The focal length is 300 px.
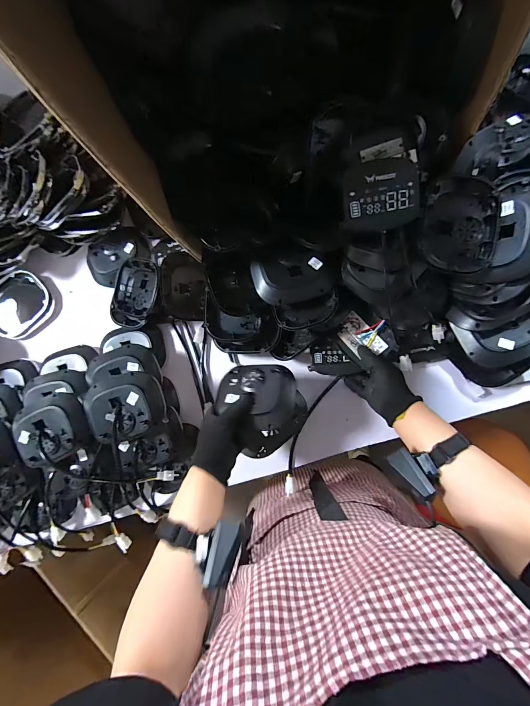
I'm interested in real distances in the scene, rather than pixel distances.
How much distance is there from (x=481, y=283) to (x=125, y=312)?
65.1 cm

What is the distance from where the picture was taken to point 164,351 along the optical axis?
64.2 centimetres

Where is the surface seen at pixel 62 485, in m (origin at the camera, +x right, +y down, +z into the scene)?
(-0.375, 0.246, 0.570)

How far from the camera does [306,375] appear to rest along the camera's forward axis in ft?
1.89

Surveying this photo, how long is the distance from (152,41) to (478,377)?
68.4 centimetres

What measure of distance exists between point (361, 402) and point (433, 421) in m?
0.17

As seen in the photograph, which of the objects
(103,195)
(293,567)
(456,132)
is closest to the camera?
(293,567)

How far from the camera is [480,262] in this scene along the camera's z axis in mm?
446

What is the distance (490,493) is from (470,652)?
205mm

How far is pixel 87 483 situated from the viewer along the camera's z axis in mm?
574

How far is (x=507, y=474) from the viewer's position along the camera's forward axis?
0.35m

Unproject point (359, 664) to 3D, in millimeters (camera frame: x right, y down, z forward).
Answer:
(58, 192, 183)

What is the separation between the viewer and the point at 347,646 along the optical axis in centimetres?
19.7

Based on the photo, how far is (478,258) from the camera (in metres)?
0.45

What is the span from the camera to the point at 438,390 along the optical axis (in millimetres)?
573

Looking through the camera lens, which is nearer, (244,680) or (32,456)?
(244,680)

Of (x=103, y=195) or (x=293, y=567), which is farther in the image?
(x=103, y=195)

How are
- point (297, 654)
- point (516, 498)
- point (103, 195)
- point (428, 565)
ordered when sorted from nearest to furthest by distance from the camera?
1. point (297, 654)
2. point (428, 565)
3. point (516, 498)
4. point (103, 195)

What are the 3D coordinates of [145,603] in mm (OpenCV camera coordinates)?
(-131, 277, 335)

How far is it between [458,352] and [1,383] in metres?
0.91

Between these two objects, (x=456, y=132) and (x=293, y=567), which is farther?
(x=456, y=132)

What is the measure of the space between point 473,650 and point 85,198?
794 millimetres

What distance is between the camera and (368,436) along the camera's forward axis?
22.86 inches
